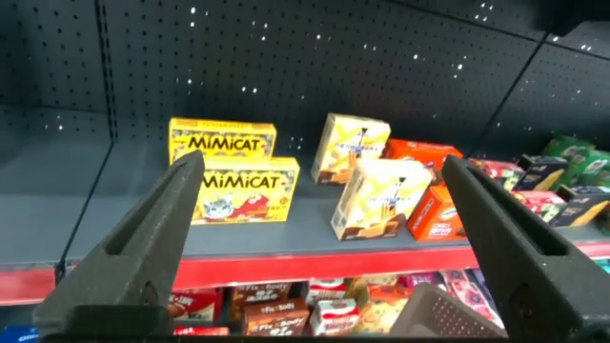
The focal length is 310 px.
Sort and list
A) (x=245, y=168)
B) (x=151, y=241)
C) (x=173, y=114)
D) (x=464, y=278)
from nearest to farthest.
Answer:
(x=151, y=241) → (x=245, y=168) → (x=173, y=114) → (x=464, y=278)

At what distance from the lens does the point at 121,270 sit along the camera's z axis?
0.229ft

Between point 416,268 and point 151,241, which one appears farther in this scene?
point 416,268

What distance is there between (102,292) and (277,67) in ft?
1.767

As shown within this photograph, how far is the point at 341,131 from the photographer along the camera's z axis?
55.0cm

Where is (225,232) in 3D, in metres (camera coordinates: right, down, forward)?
(-0.113, 0.093, 0.457)

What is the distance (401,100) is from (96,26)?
554 mm

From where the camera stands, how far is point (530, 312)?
7.7cm

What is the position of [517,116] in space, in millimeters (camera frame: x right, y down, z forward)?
(525, -126, 762)

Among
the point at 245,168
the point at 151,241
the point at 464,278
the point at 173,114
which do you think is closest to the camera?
the point at 151,241

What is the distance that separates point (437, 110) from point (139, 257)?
0.722 meters

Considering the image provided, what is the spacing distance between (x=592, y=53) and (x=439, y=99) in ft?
1.206

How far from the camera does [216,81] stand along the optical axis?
0.553 m

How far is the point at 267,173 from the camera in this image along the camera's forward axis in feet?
1.439

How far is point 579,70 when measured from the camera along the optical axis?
718 mm

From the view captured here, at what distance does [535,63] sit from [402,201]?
1.633 feet

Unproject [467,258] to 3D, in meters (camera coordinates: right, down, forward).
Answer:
(0.286, 0.157, 0.539)

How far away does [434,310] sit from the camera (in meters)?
0.521

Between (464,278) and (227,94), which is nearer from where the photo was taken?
(227,94)

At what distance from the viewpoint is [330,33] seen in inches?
21.62

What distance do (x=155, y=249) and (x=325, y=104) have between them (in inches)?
22.48

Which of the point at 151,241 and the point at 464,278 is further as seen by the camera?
the point at 464,278

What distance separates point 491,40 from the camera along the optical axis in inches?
24.49
